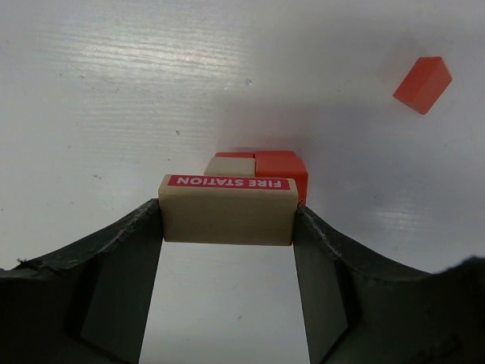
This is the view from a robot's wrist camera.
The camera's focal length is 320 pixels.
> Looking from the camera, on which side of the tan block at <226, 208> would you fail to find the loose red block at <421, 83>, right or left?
Left.
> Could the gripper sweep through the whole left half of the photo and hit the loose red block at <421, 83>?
No.
